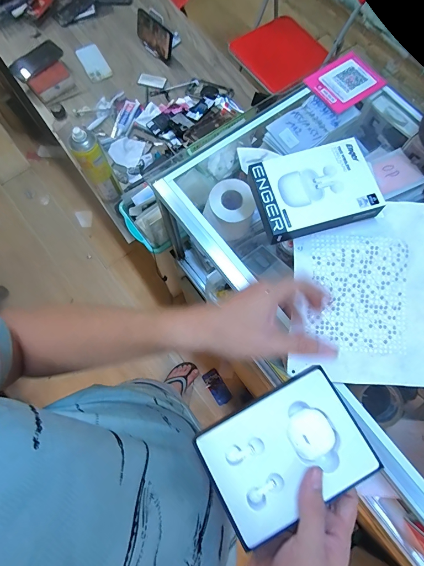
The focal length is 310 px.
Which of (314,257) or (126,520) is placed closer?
(126,520)

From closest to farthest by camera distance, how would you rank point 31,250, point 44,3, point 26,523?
point 26,523 → point 44,3 → point 31,250

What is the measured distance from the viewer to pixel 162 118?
906 mm

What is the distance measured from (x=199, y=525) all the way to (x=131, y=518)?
4.11 inches

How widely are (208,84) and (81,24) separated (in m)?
0.48

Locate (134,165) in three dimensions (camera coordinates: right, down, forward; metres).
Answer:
(-0.214, -0.326, 0.872)

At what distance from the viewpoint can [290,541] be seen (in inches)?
10.64

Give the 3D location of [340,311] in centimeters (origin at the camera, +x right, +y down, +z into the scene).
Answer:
(18.2, 4.1, 43.6)

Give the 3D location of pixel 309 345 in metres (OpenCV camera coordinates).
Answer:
(0.092, 0.060, 0.291)

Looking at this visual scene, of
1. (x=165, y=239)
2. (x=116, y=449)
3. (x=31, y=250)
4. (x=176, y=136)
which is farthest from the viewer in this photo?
(x=31, y=250)

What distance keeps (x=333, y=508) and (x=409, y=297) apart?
0.29 meters

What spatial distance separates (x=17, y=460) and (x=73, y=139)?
0.64 metres

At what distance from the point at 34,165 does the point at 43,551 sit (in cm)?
193.1

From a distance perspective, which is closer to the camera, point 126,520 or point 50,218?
point 126,520

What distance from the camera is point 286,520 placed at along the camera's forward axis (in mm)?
286

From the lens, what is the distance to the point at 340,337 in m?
0.43

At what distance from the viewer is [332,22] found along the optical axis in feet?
6.56

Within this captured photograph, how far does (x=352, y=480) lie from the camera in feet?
0.96

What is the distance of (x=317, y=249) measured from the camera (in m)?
0.43

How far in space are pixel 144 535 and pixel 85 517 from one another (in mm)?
61

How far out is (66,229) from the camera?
64.95 inches

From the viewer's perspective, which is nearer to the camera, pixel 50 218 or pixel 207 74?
pixel 207 74

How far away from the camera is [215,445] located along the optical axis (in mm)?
307
